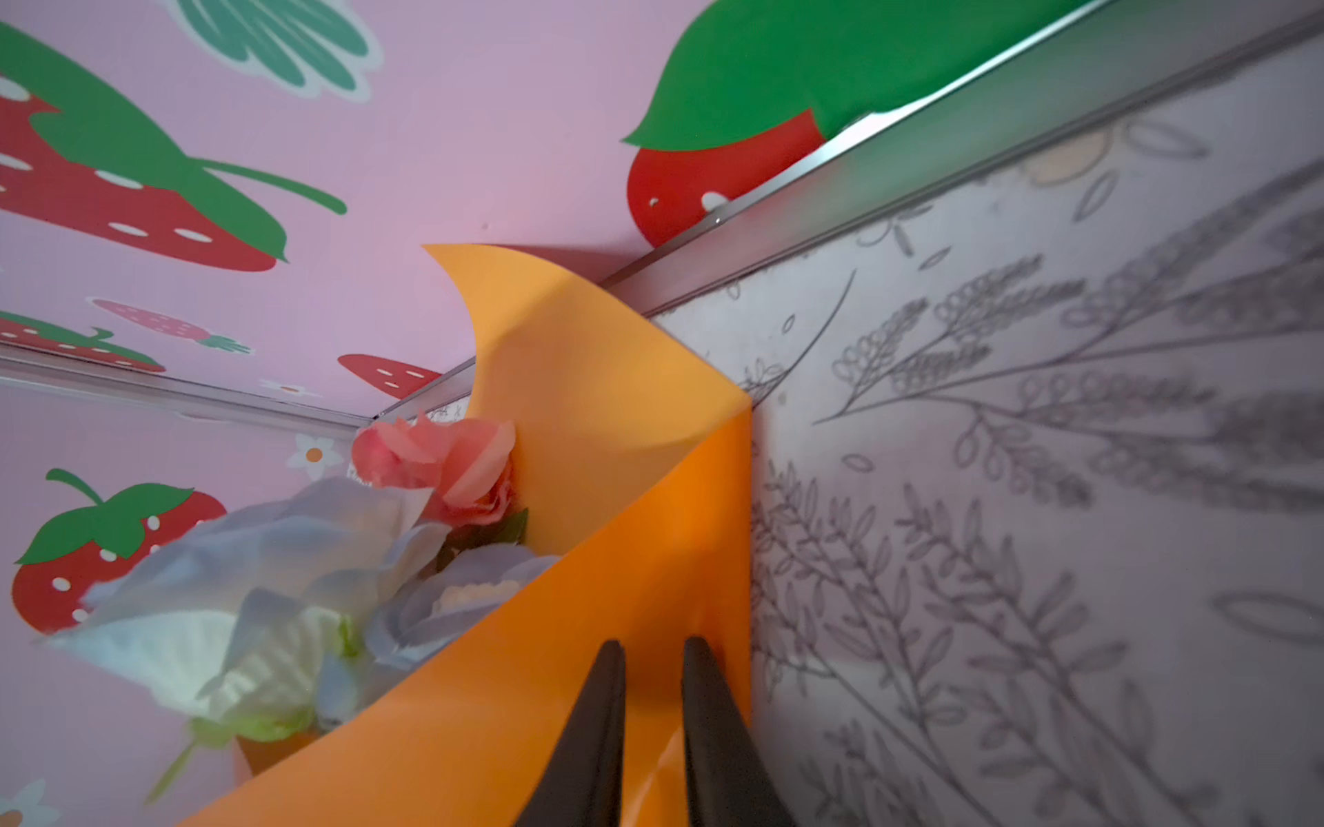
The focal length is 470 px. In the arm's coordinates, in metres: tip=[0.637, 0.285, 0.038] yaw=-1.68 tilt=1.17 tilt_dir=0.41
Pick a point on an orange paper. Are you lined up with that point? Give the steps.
Orange paper: pixel (632, 423)
Where the gripper would land if it went straight down: (657, 668)
Error right in the image ≈ -0.023 m
Error up in the image ≈ 0.063 m
Image right, in the arm's axes = (cos(yaw), sin(yaw)) = (cos(-1.68), sin(-1.68)) = (-0.109, -0.994)
Image up, in the arm's axes = (-sin(yaw), cos(yaw)) = (0.994, -0.109)
Move = error right * image right + error up * image up = -0.023 * (-0.109, -0.994) + 0.063 * (0.994, -0.109) = (0.065, 0.016) m
New position = tip + move = (0.637, 0.285) + (0.065, 0.016) = (0.702, 0.301) m
Length of the move = sqrt(0.065^2 + 0.016^2) = 0.067 m
Lined up (within 0.02 m)? 0.067 >= 0.02, so no
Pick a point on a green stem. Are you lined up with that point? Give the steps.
Green stem: pixel (278, 182)
Where the gripper would land if it went straight down: (657, 668)
Error right in the image ≈ -0.108 m
Error up in the image ≈ 0.156 m
Image right, in the arm's axes = (cos(yaw), sin(yaw)) = (cos(-1.68), sin(-1.68)) = (-0.109, -0.994)
Image up, in the arm's axes = (-sin(yaw), cos(yaw)) = (0.994, -0.109)
Move = error right * image right + error up * image up = -0.108 * (-0.109, -0.994) + 0.156 * (0.994, -0.109) = (0.167, 0.090) m
New position = tip + move = (0.637, 0.285) + (0.167, 0.090) = (0.804, 0.375) m
Length of the move = sqrt(0.167^2 + 0.090^2) = 0.190 m
Lined up (within 0.02 m)? 0.190 >= 0.02, so no
